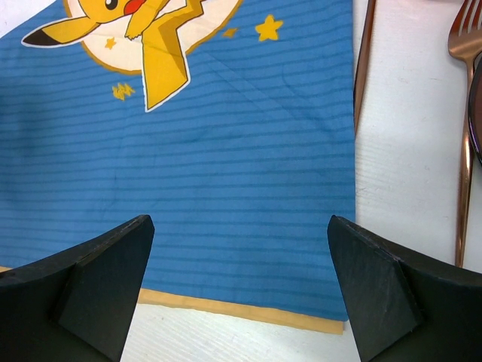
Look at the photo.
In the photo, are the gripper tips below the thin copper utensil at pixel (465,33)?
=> Yes.
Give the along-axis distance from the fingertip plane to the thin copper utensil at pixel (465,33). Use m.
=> Around 0.15 metres.
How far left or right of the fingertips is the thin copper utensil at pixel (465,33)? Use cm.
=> 17 centimetres right.
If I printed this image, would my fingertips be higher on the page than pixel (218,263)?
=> Yes.
